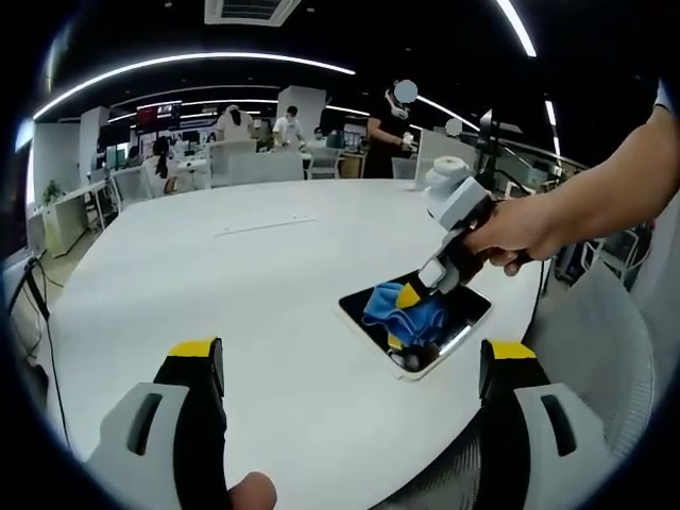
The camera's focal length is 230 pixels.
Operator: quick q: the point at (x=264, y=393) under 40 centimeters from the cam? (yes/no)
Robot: Yes.
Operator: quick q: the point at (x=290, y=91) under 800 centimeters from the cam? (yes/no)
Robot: Yes.
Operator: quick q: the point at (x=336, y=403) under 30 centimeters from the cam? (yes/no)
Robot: Yes.
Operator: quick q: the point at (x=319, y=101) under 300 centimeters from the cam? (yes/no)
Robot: No.
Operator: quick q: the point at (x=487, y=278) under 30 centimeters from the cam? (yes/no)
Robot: No.
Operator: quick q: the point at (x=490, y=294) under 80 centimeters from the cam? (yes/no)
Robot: Yes.
